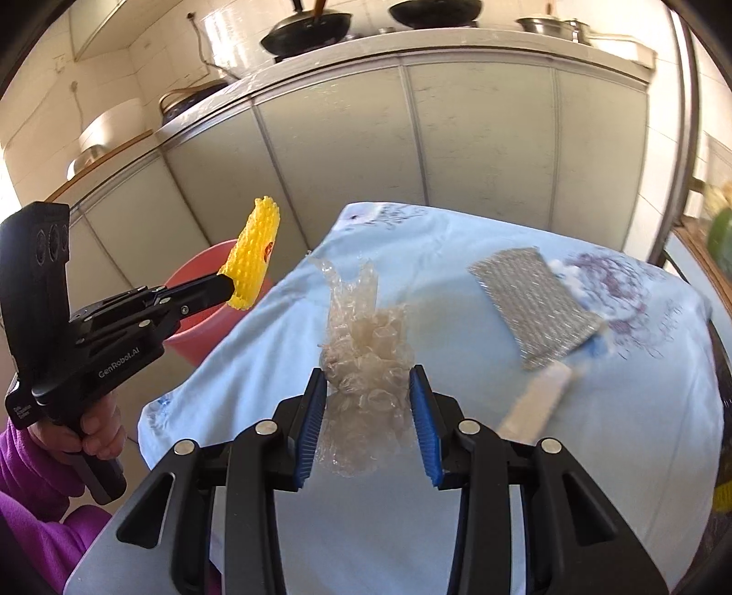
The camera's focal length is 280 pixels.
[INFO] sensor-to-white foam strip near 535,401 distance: 6.8 inches
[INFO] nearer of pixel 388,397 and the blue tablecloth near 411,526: pixel 388,397
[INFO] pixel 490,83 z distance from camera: 18.8 inches
